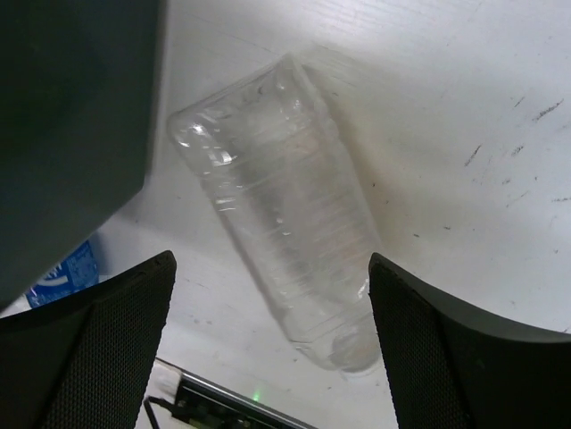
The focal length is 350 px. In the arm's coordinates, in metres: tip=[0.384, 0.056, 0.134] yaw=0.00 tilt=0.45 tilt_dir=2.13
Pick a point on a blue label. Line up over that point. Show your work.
Blue label: at (68, 272)
Going straight down, the gripper lands at: (319, 163)
Error right in the picture ≈ -0.224 m
Error up in the picture ≈ -0.114 m
Picture right, in the arm's axes = (cos(yaw), sin(yaw)) = (cos(0.00), sin(0.00)) = (1.000, 0.000)
Picture up, in the arm's axes = (-sin(yaw), cos(yaw)) = (0.000, 1.000)
Move = error right × picture right + error up × picture up = -0.224 × (1.000, 0.000) + (-0.114) × (0.000, 1.000) = (-0.224, -0.114) m
Target = tip + move = (0.384, 0.056) + (-0.224, -0.114) = (0.160, -0.058) m
Distance to move = √((-0.224)² + (-0.114)²) = 0.251 m
Lined up already (within 0.02 m)? 0.251 ≥ 0.02, so no
